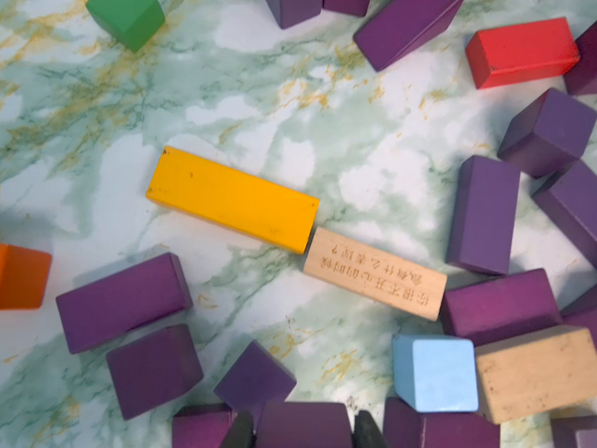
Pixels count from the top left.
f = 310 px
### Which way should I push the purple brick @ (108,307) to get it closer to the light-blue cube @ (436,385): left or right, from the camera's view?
Right.

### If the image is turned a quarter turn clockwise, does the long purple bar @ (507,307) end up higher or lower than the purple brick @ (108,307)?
Lower.

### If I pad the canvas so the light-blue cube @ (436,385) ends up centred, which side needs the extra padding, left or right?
Right.

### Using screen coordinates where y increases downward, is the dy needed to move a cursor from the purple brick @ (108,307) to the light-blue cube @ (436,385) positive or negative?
Positive.

